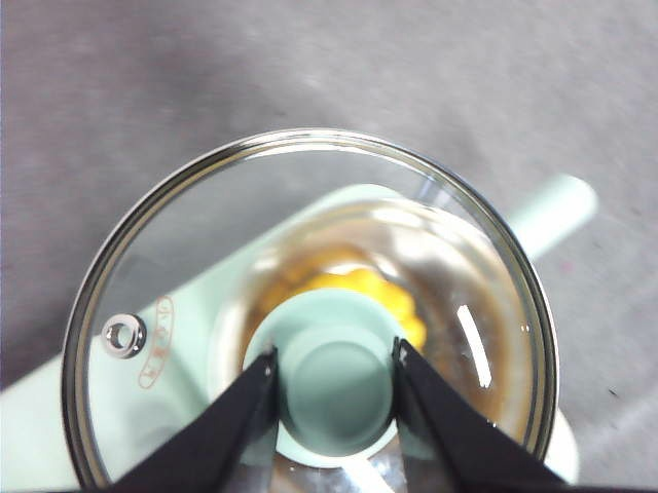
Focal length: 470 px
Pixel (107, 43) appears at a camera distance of 0.364 m.
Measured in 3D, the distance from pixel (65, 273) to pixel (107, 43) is 0.181 m.
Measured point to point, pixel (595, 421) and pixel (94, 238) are 0.412 m apart.
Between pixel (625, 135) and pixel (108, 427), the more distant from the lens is pixel (625, 135).
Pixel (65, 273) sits 0.329 m from the camera.
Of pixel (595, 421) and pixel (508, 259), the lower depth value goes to pixel (508, 259).
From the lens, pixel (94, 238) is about 0.336 m away.
